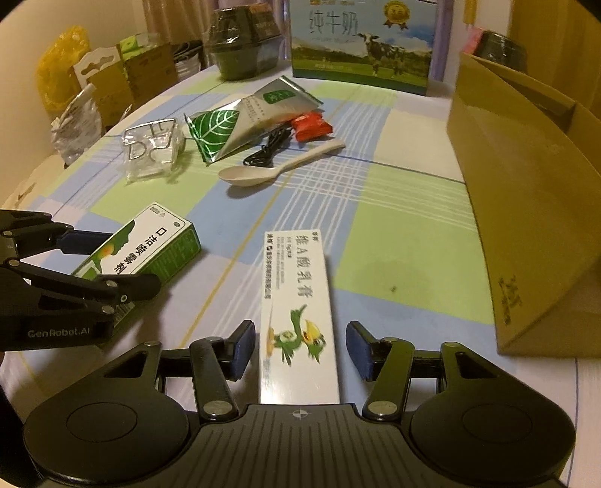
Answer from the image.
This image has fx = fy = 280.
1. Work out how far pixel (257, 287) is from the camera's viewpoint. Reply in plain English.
Close to 19.5 cm.
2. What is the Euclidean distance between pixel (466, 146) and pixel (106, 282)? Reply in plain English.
They're about 35.3 cm apart.
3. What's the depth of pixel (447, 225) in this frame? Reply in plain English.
22.9 cm from the camera.
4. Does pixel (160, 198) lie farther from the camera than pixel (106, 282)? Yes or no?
yes
